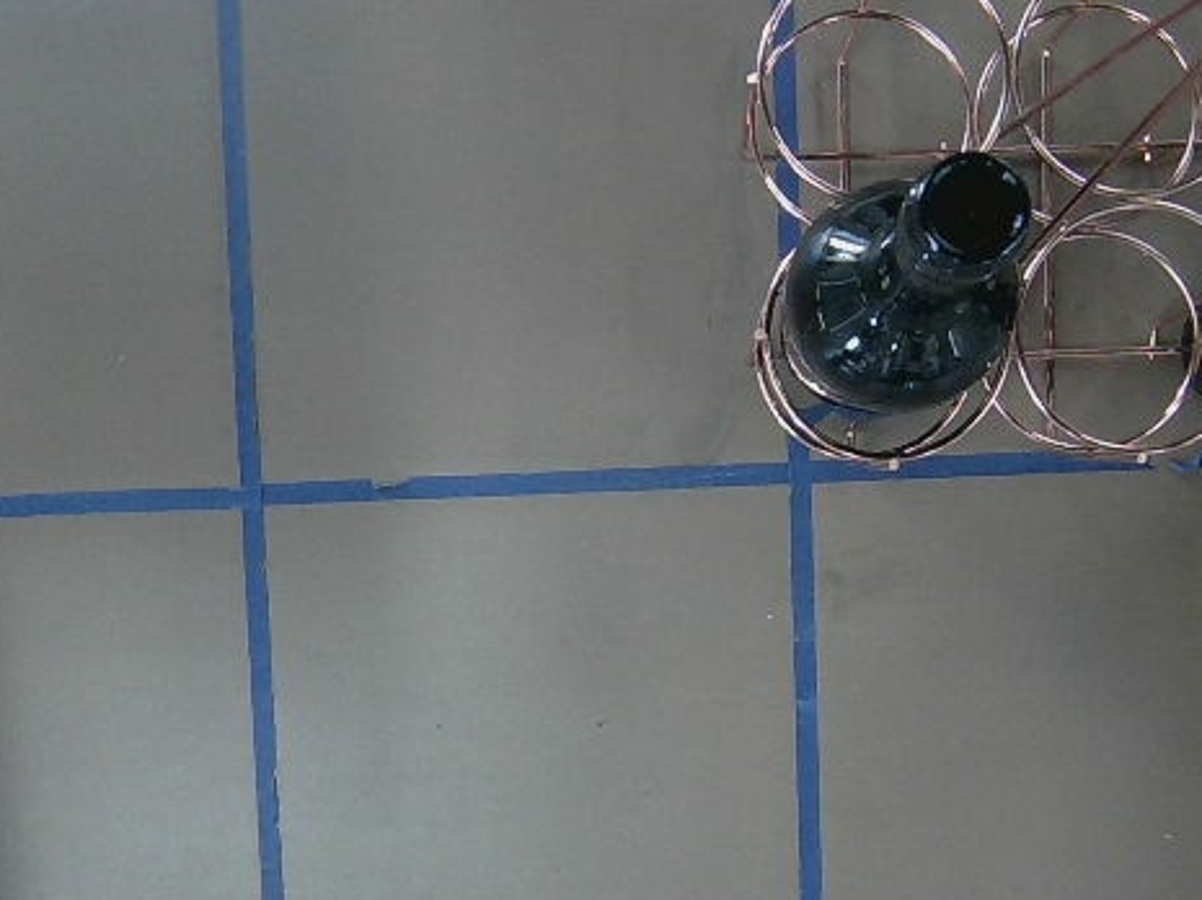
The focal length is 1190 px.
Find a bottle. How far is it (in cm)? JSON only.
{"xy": [911, 234], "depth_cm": 27.8}
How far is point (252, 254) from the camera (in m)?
0.526
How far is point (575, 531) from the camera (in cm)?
53.0
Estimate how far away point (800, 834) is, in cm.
53.6
